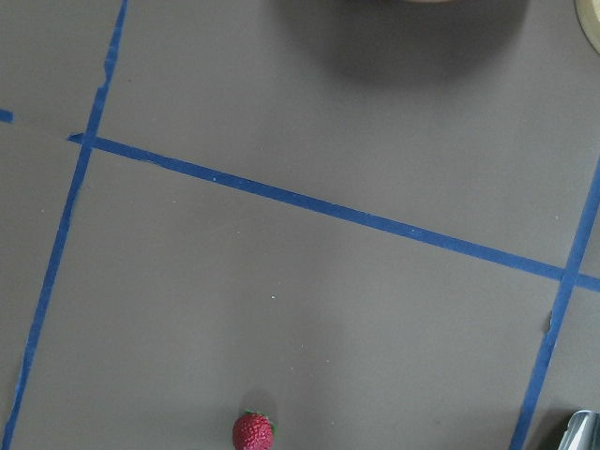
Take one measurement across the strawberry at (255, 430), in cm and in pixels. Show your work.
Physical size ≈ 3.1 cm
Opposite edges: (232, 430), (273, 430)
Apparent size = 273 − 232 = 41 px
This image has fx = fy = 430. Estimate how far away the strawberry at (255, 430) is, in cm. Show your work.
Distance from the camera = focal length × physical size ÷ apparent size = 430 × 3.1 ÷ 41 = 32.5 cm
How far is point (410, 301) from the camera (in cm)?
33.8
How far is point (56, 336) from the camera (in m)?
0.364
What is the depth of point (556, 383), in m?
0.329
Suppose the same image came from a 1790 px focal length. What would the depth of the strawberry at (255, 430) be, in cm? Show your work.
Distance from the camera = focal length × physical size ÷ apparent size = 1790 × 3.1 ÷ 41 = 135.3 cm
